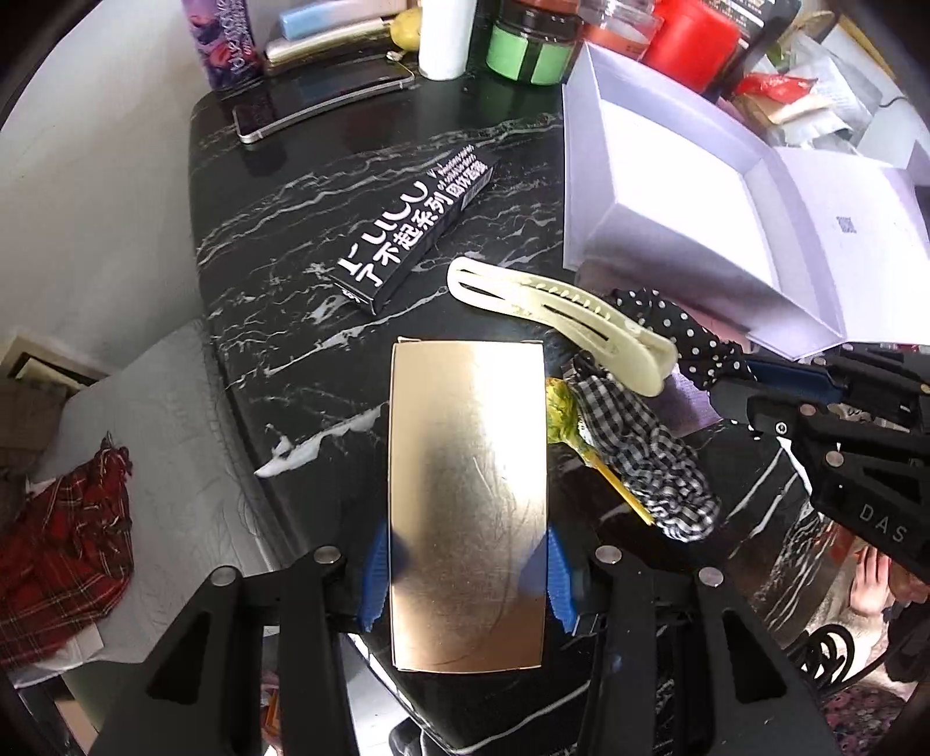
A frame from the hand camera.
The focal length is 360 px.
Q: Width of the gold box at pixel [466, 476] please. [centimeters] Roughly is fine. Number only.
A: 4
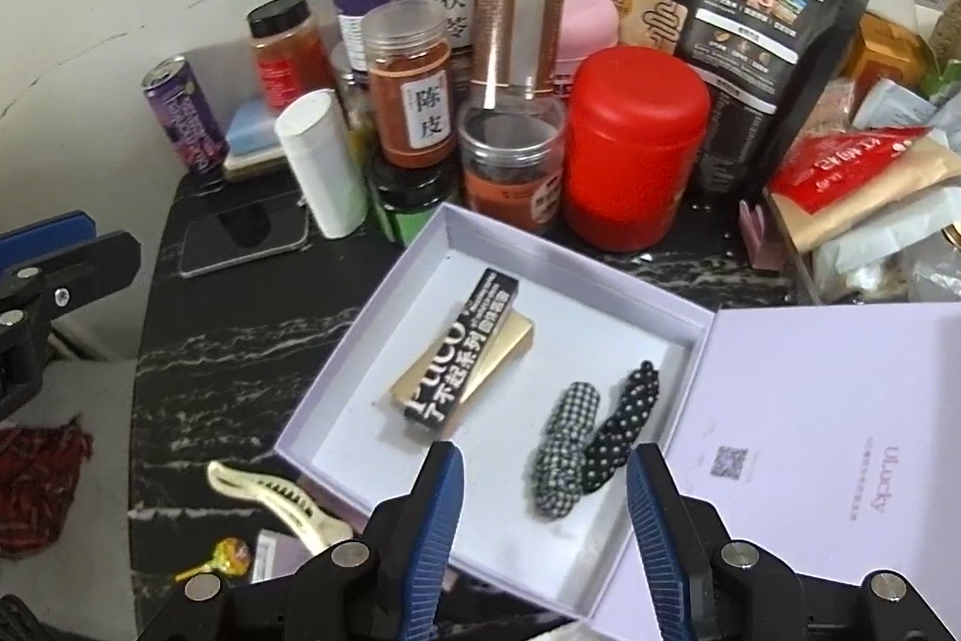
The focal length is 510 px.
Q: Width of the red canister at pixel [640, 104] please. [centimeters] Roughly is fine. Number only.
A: 9
